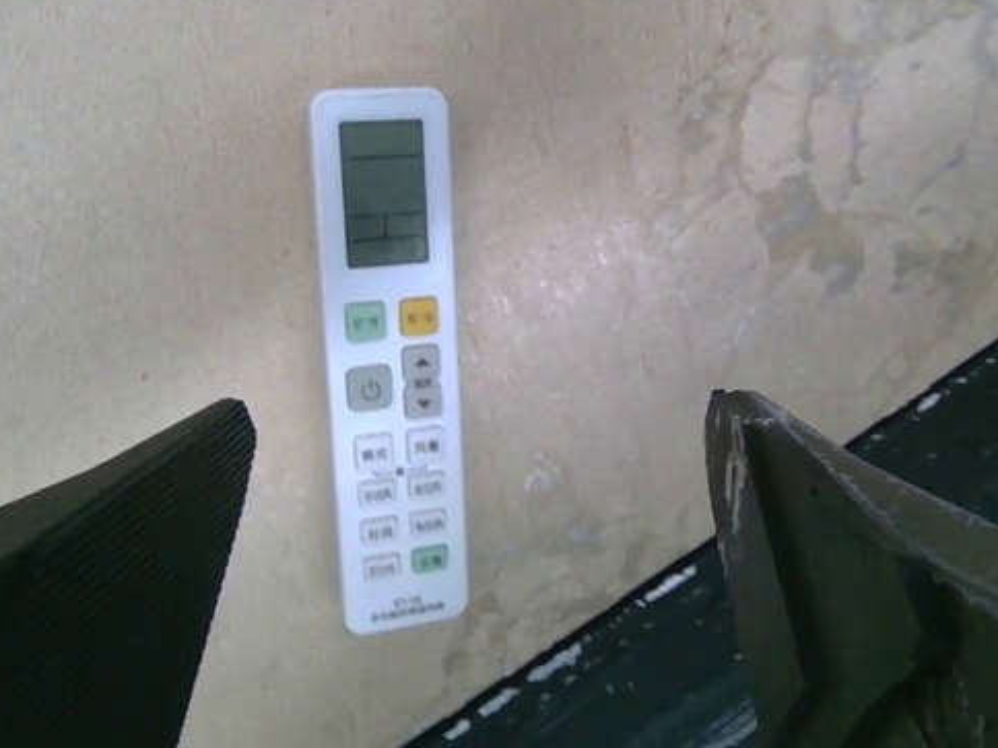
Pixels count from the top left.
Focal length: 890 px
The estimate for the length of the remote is 0.147 m.
